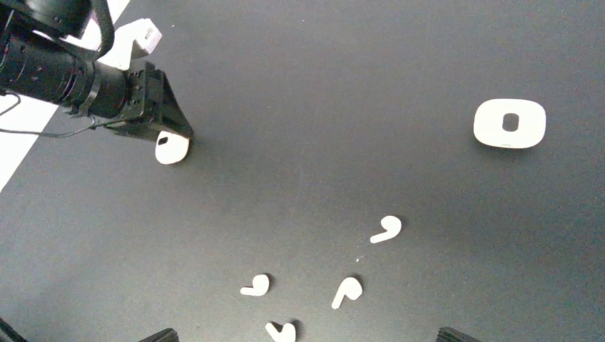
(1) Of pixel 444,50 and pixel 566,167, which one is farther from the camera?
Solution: Pixel 444,50
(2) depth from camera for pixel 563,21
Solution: 30.7 centimetres
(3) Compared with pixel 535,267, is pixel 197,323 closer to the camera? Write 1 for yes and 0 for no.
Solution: 0
